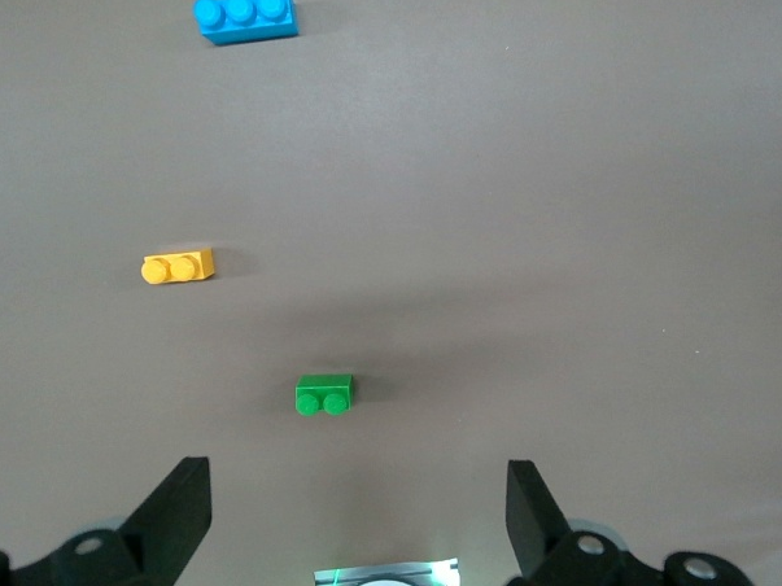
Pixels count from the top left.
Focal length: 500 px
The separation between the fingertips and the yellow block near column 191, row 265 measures 0.434 m.
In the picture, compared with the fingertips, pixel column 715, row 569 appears lower.
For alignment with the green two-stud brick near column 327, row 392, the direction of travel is left.
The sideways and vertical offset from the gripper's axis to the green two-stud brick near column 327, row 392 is 0.066 m left and 0.101 m down.
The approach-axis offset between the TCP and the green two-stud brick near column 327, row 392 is 0.404 m.
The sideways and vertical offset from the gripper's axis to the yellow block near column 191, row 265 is 0.207 m left and 0.046 m up.
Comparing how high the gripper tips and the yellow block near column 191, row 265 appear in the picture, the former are lower.
